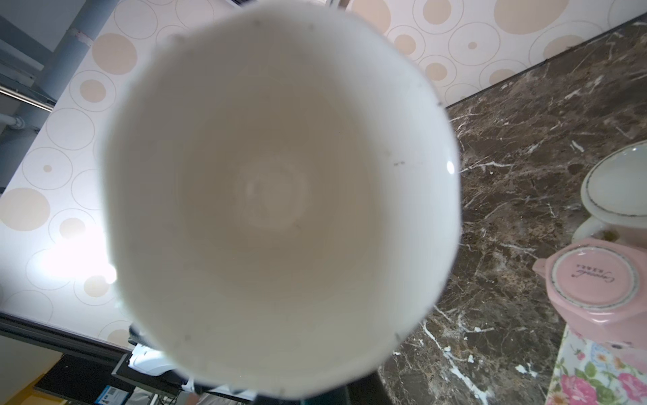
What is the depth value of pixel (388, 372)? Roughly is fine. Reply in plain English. Pixel (388, 372) appears at a camera distance of 443 millimetres.
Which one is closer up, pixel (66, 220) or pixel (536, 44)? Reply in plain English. In this photo, of pixel (66, 220) and pixel (536, 44), the one closer to the camera is pixel (536, 44).
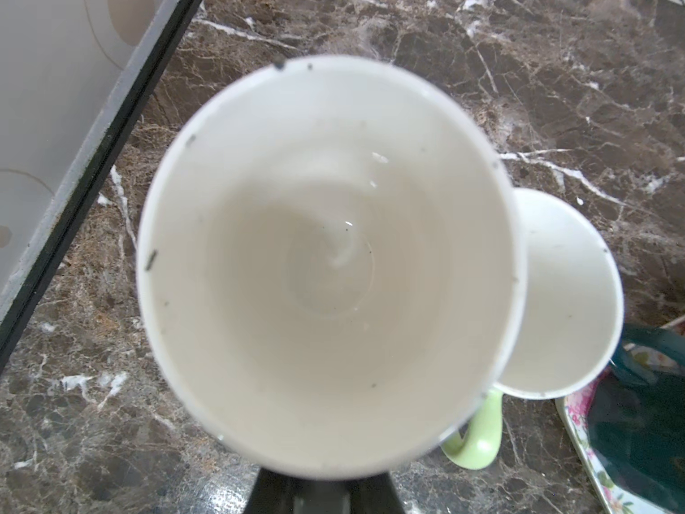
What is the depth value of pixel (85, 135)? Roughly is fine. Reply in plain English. Pixel (85, 135) appears at a camera distance of 266 millimetres.
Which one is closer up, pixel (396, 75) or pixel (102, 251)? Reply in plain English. In this photo, of pixel (396, 75) and pixel (102, 251), the one closer to the camera is pixel (396, 75).
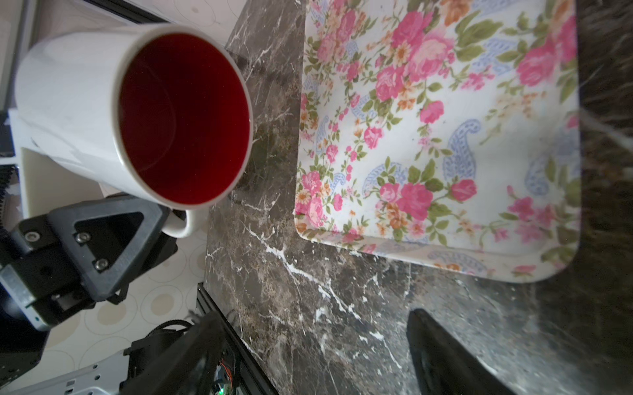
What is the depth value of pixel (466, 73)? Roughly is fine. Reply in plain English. Pixel (466, 73) appears at a camera distance of 136 millimetres.
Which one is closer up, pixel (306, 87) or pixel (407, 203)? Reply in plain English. In this photo, of pixel (306, 87) and pixel (407, 203), the one closer to the camera is pixel (407, 203).
